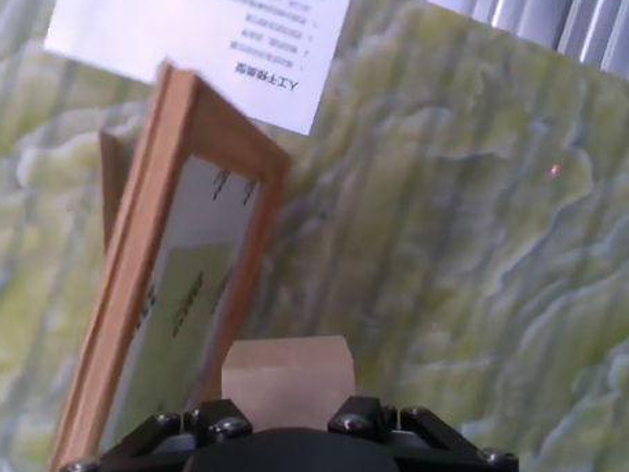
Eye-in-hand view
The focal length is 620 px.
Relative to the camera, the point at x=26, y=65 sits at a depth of forty-six centimetres.
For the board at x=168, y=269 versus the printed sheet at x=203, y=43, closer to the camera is the board.
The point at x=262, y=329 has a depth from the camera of fifty centimetres.
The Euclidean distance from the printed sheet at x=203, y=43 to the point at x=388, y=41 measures fourteen centimetres.
